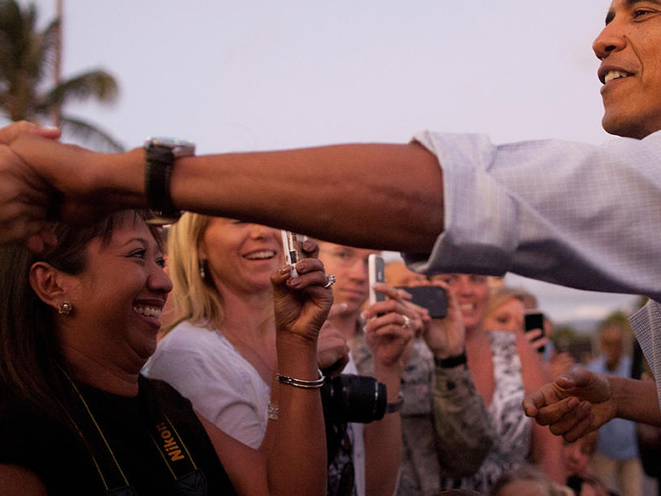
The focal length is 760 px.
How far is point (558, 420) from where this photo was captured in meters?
2.32

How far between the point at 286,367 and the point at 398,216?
1210 millimetres

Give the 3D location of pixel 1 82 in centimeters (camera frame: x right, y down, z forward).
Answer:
(-930, -469, 2183)

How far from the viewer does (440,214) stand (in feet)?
4.50

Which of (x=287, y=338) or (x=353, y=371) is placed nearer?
(x=287, y=338)

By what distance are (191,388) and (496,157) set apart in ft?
5.64

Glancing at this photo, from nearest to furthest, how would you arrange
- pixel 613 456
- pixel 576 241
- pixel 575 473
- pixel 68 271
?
1. pixel 576 241
2. pixel 68 271
3. pixel 575 473
4. pixel 613 456

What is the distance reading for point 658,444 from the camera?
6.20 meters

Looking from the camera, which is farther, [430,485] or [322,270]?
[430,485]

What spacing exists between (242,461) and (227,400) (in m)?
0.27

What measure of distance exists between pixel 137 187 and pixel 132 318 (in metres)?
1.12

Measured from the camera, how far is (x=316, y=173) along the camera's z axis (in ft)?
4.53

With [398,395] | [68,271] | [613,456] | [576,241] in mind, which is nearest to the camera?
[576,241]

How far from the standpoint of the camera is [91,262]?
247 centimetres

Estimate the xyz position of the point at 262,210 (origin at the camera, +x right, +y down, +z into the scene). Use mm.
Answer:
(-123, -69, 1396)

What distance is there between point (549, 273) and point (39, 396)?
1482 mm

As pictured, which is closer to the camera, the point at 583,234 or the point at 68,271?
the point at 583,234

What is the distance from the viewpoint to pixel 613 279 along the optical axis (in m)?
1.39

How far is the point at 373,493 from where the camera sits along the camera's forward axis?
11.1 ft

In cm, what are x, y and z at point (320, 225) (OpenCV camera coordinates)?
(-2, -4, 139)

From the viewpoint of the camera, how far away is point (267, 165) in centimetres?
141

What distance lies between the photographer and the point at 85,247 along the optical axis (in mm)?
2480

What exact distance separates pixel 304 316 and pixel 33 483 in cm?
92
